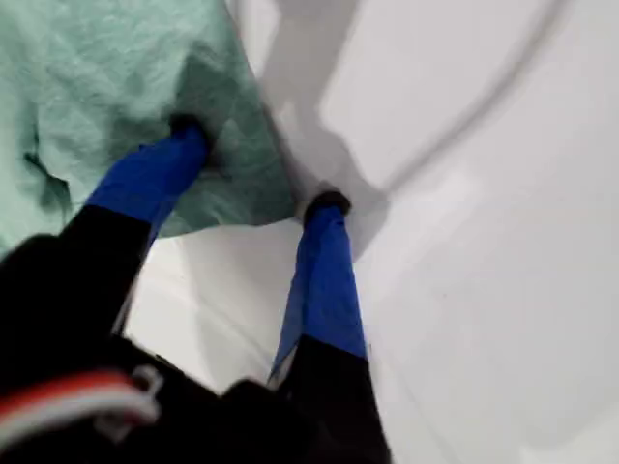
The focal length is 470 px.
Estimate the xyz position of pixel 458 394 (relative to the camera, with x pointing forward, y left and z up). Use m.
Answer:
(0.205, -0.065, -0.070)

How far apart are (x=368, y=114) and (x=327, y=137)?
1.5cm

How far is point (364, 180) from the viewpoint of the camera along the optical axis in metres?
0.17

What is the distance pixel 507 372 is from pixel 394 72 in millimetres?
128

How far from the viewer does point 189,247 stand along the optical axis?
8.06 inches

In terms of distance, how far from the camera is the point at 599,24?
0.429 ft

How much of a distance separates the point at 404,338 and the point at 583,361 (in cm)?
6.7

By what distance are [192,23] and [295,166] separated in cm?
5.6

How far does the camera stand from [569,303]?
6.79 inches

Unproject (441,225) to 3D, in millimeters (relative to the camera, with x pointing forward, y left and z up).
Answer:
(170, -48, 3)

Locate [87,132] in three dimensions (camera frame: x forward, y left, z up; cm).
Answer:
(18.0, 8.2, 3.8)

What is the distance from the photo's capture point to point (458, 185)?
161 mm

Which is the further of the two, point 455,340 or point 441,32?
point 455,340

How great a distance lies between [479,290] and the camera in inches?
7.03

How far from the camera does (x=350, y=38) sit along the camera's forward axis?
147 mm

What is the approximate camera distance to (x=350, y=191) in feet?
0.56

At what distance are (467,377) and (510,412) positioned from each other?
0.081 feet

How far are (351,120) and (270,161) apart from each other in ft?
0.11

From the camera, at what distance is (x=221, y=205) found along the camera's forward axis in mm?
185

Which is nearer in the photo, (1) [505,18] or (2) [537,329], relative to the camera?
(1) [505,18]
